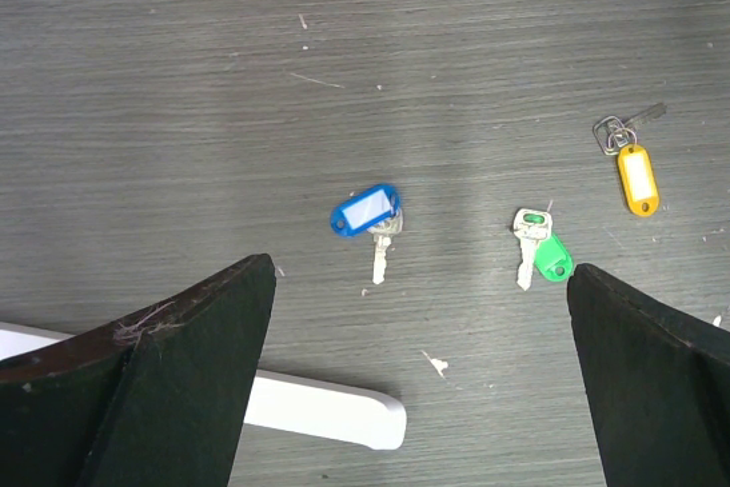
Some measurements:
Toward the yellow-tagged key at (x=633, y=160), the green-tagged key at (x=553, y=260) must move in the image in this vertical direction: up.
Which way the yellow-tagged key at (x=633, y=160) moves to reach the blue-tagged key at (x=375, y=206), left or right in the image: left.
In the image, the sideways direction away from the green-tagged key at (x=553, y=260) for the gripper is left.
